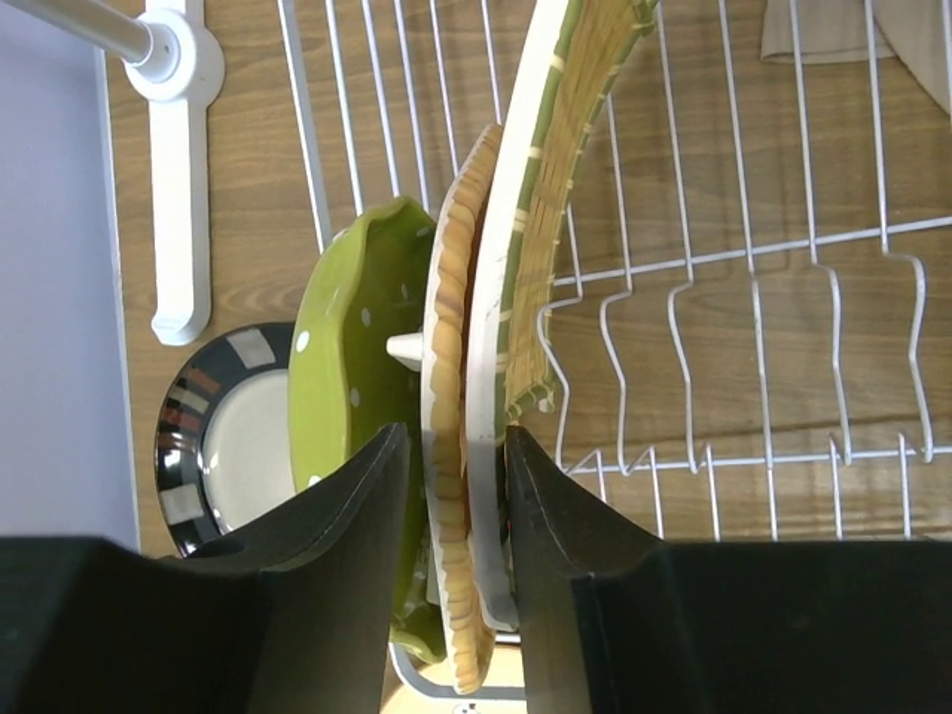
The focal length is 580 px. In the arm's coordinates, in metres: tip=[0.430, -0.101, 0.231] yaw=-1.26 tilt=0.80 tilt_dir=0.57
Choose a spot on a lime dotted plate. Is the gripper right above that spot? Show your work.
Lime dotted plate: pixel (350, 357)
Where the gripper would land: (455, 437)
Error right in the picture ≈ -0.039 m
Error up in the picture ≈ 0.018 m
Picture right, in the arm's axes = (cos(yaw), sin(yaw)) = (cos(-1.26), sin(-1.26)) = (0.306, -0.952)
Picture up, in the arm's axes = (-sin(yaw), cos(yaw)) = (0.952, 0.306)
Move = error right × picture right + error up × picture up = -0.039 × (0.306, -0.952) + 0.018 × (0.952, 0.306) = (0.005, 0.043) m
New position = tip + move = (0.430, -0.101) + (0.005, 0.043) = (0.435, -0.058) m
Distance to move = √(0.005² + 0.043²) = 0.043 m
Lined up (within 0.02 m)? 0.043 ≥ 0.02, so no
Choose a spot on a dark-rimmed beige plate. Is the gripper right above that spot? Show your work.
Dark-rimmed beige plate: pixel (208, 448)
Where the gripper would land: (455, 437)
Error right in the picture ≈ -0.250 m
Error up in the picture ≈ -0.070 m
Picture right, in the arm's axes = (cos(yaw), sin(yaw)) = (cos(-1.26), sin(-1.26)) = (0.306, -0.952)
Picture up, in the arm's axes = (-sin(yaw), cos(yaw)) = (0.952, 0.306)
Move = error right × picture right + error up × picture up = -0.250 × (0.306, -0.952) + (-0.070) × (0.952, 0.306) = (-0.143, 0.217) m
New position = tip + move = (0.430, -0.101) + (-0.143, 0.217) = (0.287, 0.116) m
Distance to move = √((-0.143)² + 0.217²) = 0.260 m
Lined up (within 0.02 m)? 0.260 ≥ 0.02, so no
